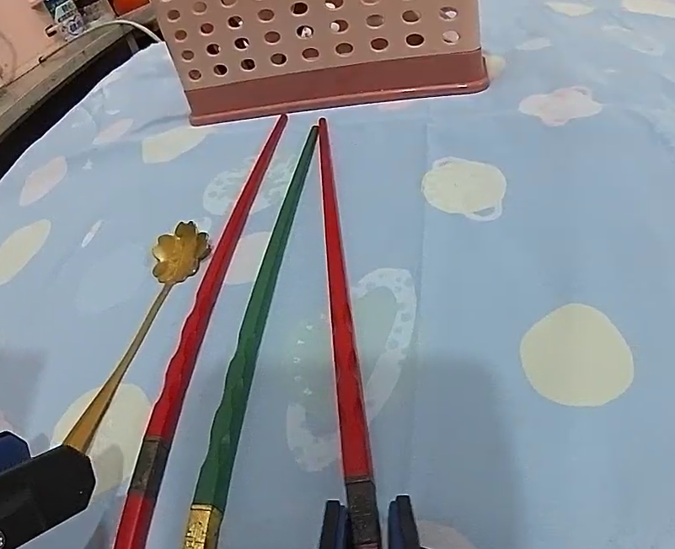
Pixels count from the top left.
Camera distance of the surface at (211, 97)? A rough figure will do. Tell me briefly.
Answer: 31 centimetres, roughly.
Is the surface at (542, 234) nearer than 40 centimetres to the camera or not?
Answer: yes
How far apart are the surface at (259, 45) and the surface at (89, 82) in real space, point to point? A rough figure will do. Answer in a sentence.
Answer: I get 43 centimetres.
